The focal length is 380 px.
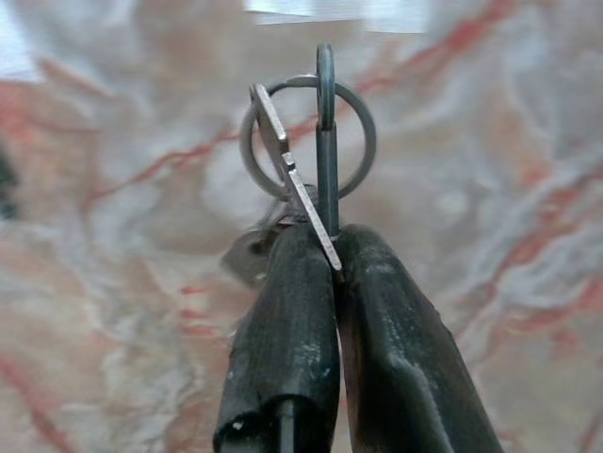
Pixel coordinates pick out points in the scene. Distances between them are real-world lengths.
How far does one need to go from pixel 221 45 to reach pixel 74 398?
0.313m

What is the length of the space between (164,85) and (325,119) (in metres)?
0.155

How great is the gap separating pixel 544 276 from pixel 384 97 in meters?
0.222

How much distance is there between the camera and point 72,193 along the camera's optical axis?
23.4cm

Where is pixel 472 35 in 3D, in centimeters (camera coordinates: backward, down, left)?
(-21.6, -10.7, -10.1)

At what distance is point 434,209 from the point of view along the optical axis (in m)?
0.272

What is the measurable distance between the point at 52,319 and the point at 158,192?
0.446 feet

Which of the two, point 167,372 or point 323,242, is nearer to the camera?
point 323,242

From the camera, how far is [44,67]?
0.652 feet

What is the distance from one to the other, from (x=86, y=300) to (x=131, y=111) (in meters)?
0.146

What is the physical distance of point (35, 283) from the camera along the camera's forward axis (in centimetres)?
26.3

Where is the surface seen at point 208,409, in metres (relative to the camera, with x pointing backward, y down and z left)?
(-0.352, 0.175, 0.083)

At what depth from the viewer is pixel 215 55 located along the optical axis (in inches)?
8.13

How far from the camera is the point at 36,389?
0.313 m

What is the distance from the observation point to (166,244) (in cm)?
26.0

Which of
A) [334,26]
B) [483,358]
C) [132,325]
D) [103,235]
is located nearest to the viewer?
[334,26]

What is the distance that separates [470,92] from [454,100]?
0.43 inches

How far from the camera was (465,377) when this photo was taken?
60 millimetres

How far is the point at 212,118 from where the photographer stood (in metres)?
0.223

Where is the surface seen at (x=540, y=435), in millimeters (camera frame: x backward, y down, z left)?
(-460, 263, -298)

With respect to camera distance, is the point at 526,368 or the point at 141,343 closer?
the point at 141,343

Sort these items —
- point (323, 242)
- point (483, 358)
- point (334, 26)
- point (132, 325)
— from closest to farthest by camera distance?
point (323, 242) → point (334, 26) → point (132, 325) → point (483, 358)

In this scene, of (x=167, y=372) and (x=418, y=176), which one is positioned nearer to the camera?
(x=418, y=176)
